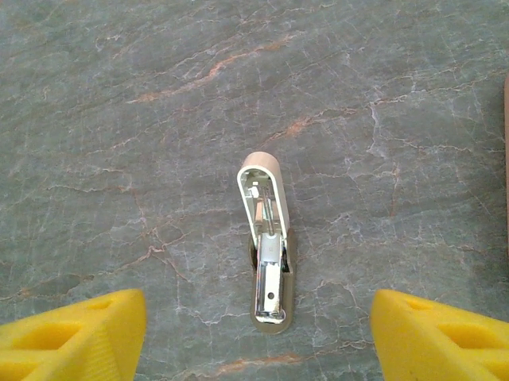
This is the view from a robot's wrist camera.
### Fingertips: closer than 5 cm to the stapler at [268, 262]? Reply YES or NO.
NO

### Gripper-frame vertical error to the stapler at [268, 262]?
5.5 cm down

